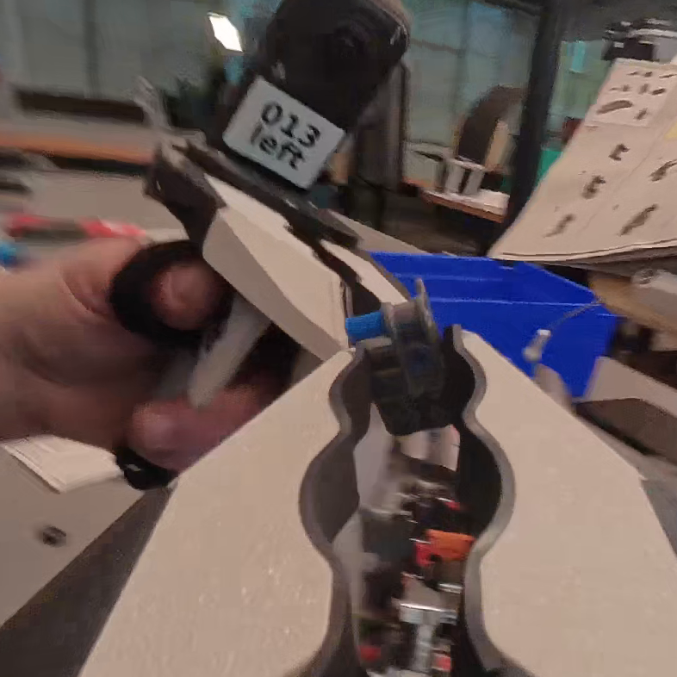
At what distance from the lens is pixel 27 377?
28.8cm

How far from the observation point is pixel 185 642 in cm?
7.1

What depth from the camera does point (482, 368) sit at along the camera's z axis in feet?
0.386

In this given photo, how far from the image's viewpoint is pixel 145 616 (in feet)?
0.244

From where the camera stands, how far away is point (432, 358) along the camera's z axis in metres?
0.136

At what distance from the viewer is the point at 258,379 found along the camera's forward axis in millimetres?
234

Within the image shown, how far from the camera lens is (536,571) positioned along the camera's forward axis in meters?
0.076

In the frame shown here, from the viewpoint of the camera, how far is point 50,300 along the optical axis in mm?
266
